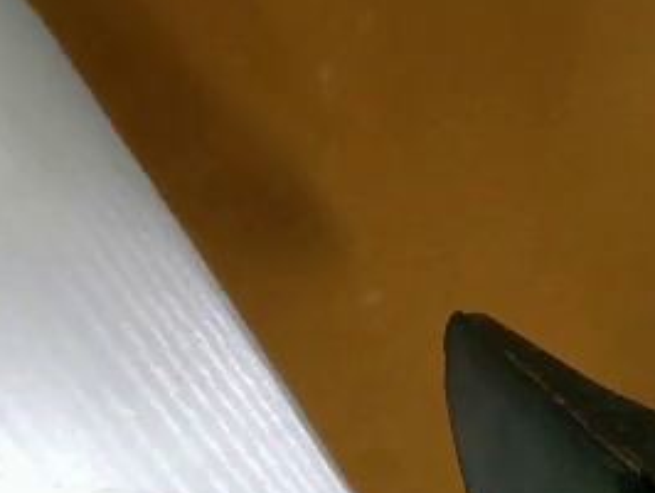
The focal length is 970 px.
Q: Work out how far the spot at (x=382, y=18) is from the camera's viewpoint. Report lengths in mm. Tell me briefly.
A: The depth of the spot at (x=382, y=18) is 174mm.
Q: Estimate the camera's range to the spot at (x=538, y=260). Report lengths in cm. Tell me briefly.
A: The camera is separated from the spot at (x=538, y=260) by 20.1cm.
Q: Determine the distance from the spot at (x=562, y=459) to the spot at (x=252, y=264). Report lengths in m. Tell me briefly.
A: The vector from the spot at (x=562, y=459) to the spot at (x=252, y=264) has a length of 0.094m.
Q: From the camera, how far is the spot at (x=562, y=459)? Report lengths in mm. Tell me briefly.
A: From the lens, the spot at (x=562, y=459) is about 100mm away.
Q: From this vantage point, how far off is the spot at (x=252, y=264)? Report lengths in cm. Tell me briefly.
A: The camera sees the spot at (x=252, y=264) at a depth of 18.4cm.
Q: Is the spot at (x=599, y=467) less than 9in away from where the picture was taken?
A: Yep
